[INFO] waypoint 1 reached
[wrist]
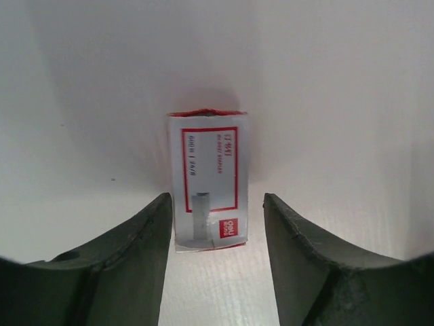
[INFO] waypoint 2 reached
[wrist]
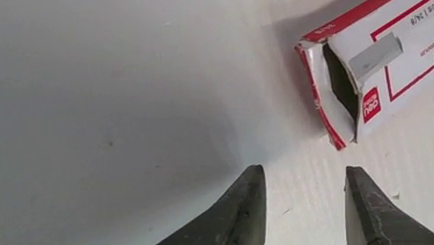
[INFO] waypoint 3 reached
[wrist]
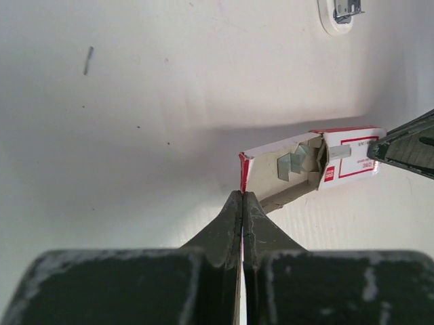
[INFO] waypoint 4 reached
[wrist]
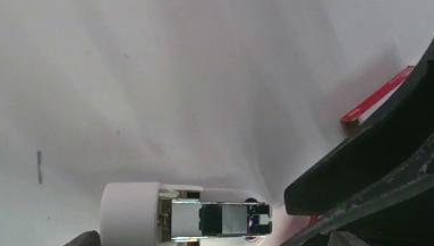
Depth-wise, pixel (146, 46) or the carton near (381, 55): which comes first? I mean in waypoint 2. Pixel (146, 46)
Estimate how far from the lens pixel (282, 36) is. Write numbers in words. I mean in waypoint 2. Sixteen centimetres
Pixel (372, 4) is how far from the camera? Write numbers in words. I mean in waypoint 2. Seventeen centimetres
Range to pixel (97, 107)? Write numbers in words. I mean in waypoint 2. Thirteen centimetres
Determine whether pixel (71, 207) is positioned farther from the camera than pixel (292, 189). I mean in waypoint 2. No
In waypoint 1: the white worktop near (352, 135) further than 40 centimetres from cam No
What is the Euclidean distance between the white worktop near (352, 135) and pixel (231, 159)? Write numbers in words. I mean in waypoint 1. Seven centimetres
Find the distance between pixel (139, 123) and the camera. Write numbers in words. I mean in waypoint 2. Fourteen centimetres
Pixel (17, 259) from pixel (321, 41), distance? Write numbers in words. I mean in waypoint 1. Twenty centimetres
